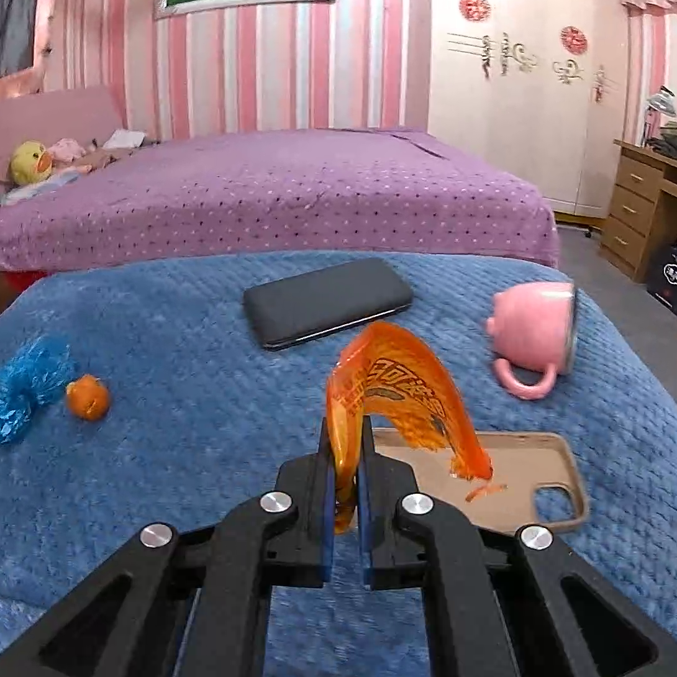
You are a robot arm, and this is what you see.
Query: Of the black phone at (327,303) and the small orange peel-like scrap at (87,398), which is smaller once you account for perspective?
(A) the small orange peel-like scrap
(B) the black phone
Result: (A) the small orange peel-like scrap
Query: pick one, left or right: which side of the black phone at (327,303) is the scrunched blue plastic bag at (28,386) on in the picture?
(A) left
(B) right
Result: (A) left
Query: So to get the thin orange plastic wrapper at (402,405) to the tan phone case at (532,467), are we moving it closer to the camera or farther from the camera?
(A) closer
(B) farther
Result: (B) farther
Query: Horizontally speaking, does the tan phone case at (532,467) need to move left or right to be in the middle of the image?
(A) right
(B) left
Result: (B) left
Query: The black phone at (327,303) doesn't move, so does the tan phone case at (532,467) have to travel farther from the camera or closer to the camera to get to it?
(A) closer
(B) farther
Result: (B) farther
